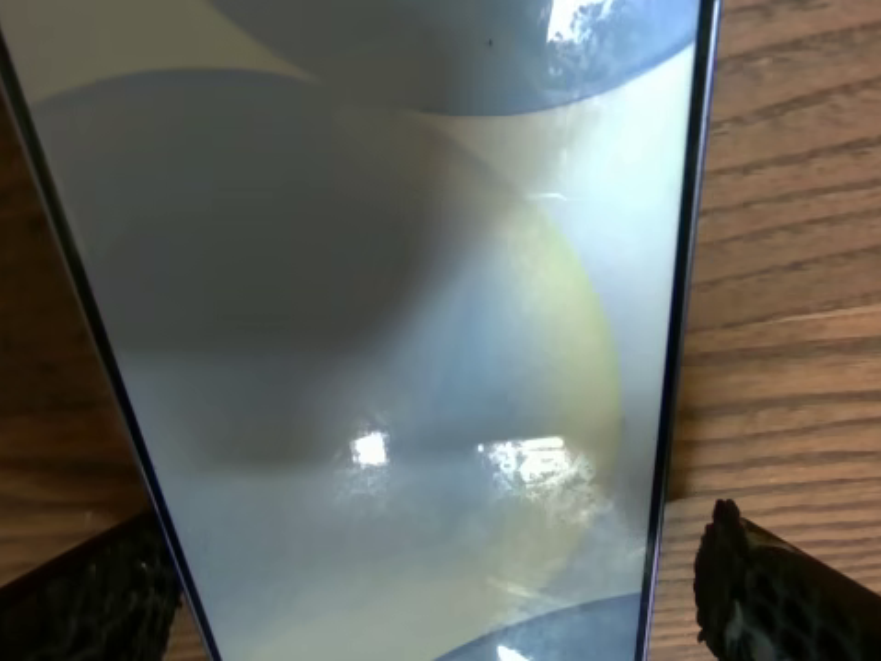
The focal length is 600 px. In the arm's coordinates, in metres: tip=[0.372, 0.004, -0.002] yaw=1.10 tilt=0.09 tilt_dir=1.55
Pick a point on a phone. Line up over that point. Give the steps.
Phone: pixel (368, 183)
Where the gripper would land: (443, 530)
Gap right in the picture ≈ -0.010 m
Gap up in the picture ≈ 0.055 m
Picture right, in the arm's axes = (cos(yaw), sin(yaw)) = (cos(1.10), sin(1.10)) = (0.454, 0.891)
Picture up, in the arm's axes = (-sin(yaw), cos(yaw)) = (-0.891, 0.454)
Move = gap right × picture right + gap up × picture up = -0.010 × (0.454, 0.891) + 0.055 × (-0.891, 0.454) = (-0.054, 0.016) m
New position = tip + move = (0.372, 0.004) + (-0.054, 0.016) = (0.318, 0.020) m
Length of the move = √((-0.054)² + 0.016²) = 0.056 m
Lined up to begin with (within 0.02 m)? 0.056 ≥ 0.02, so no
